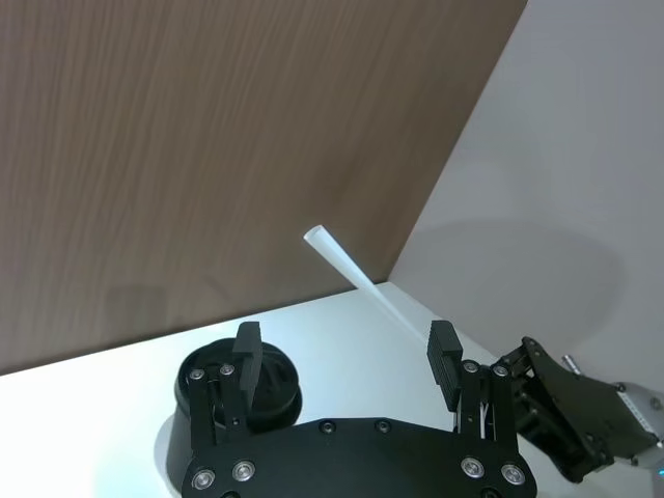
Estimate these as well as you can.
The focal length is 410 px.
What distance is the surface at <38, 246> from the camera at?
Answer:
29.6cm.
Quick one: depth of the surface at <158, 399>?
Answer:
36.4cm.
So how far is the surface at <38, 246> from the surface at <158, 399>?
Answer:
16.4cm.
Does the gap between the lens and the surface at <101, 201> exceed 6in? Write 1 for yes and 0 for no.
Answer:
1
